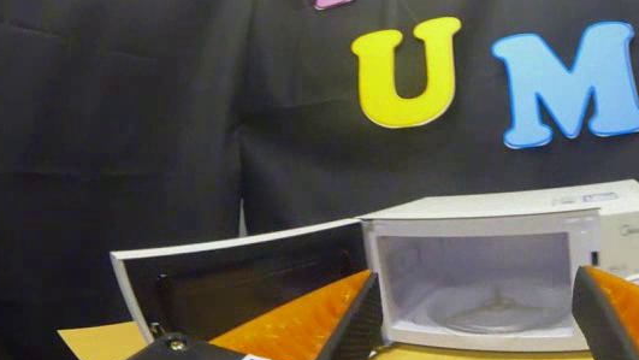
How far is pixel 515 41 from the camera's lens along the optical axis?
78.3 cm

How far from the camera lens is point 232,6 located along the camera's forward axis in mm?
1299

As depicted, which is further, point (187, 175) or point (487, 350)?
point (187, 175)

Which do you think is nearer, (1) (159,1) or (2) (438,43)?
(2) (438,43)

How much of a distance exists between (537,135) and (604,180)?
0.193 meters

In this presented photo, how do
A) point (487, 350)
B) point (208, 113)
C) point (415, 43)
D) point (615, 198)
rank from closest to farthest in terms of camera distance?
point (615, 198) < point (487, 350) < point (415, 43) < point (208, 113)

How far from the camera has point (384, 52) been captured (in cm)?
101.9

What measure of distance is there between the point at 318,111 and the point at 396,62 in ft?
0.960

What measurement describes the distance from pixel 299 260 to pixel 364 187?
0.625 m

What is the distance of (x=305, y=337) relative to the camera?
0.111 m

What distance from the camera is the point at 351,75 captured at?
108.6 centimetres

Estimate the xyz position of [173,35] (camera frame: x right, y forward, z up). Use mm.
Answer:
(-513, 1149, 482)

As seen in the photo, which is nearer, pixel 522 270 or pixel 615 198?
pixel 615 198

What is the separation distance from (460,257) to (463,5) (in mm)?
713

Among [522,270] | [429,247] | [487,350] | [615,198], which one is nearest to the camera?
[615,198]

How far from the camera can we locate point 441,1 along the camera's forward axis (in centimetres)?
91.2

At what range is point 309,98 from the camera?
3.873 ft

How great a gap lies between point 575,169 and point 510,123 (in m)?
0.193

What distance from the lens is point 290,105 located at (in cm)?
122.7

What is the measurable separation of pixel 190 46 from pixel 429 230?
42.10 inches

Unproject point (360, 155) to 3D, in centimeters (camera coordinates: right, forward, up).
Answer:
(11.1, 107.0, 7.5)

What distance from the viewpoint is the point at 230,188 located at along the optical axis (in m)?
1.320

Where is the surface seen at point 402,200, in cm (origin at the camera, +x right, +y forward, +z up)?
(20.9, 99.6, -6.1)
